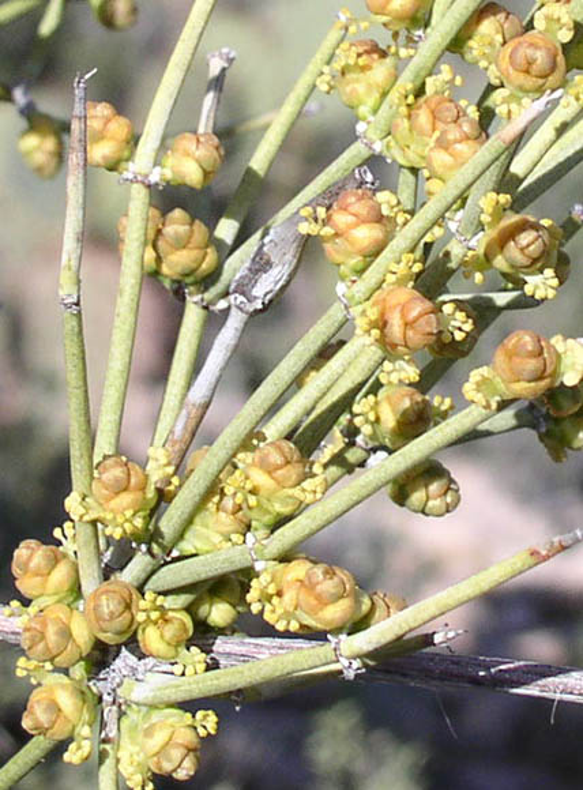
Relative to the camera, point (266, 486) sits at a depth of eighteen centimetres.
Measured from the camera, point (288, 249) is eighteen centimetres away.
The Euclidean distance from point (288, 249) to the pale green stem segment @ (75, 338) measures three centimetres.
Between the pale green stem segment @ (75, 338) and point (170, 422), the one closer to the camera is the pale green stem segment @ (75, 338).
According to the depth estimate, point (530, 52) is seventeen centimetres from the camera.
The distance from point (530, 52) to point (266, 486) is five centimetres.
